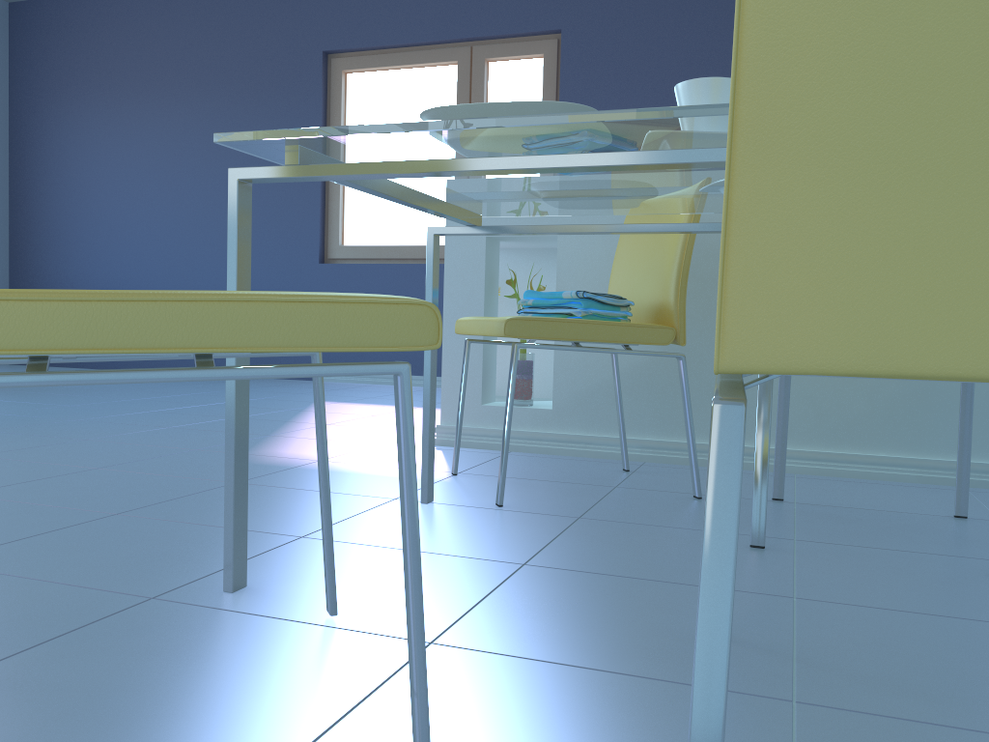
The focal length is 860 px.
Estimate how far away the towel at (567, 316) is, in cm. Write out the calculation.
Edges: (518, 313), (629, 318)
Actual span ≈ 25.1 cm
Span in pixels = sqrt((629 - 518)^2 + (318 - 313)^2) = 111 px
Distance = focal length * actual span / span in pixels = 860 * 25.1 / 111 = 194.5 cm
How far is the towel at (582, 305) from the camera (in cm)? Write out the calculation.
Edges: (518, 304), (630, 307)
Actual span ≈ 25.2 cm
Span in pixels = sqrt((630 - 518)^2 + (307 - 304)^2) = 112 px
Distance = focal length * actual span / span in pixels = 860 * 25.2 / 112 = 193.5 cm
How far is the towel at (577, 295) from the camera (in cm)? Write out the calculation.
Edges: (523, 298), (628, 299)
Actual span ≈ 23.5 cm
Span in pixels = sqrt((628 - 523)^2 + (299 - 298)^2) = 105 px
Distance = focal length * actual span / span in pixels = 860 * 23.5 / 105 = 192.5 cm
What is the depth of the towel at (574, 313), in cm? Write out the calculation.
Edges: (518, 311), (632, 314)
Actual span ≈ 25.7 cm
Span in pixels = sqrt((632 - 518)^2 + (314 - 311)^2) = 114 px
Distance = focal length * actual span / span in pixels = 860 * 25.7 / 114 = 193.9 cm
